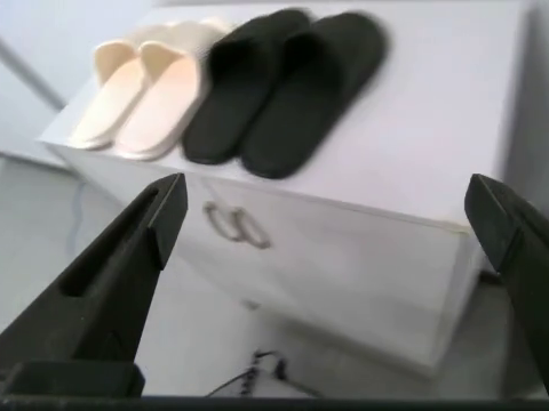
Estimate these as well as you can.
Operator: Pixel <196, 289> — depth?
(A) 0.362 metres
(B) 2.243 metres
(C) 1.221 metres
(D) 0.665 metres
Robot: C
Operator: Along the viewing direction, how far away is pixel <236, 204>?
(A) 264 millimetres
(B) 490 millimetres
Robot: B
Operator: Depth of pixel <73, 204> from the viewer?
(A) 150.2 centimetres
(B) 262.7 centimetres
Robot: A
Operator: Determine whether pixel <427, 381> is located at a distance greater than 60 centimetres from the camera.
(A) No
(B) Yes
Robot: B
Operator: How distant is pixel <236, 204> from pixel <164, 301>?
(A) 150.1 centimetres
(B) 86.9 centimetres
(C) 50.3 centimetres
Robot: B
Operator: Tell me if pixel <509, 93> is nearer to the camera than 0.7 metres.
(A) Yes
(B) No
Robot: A
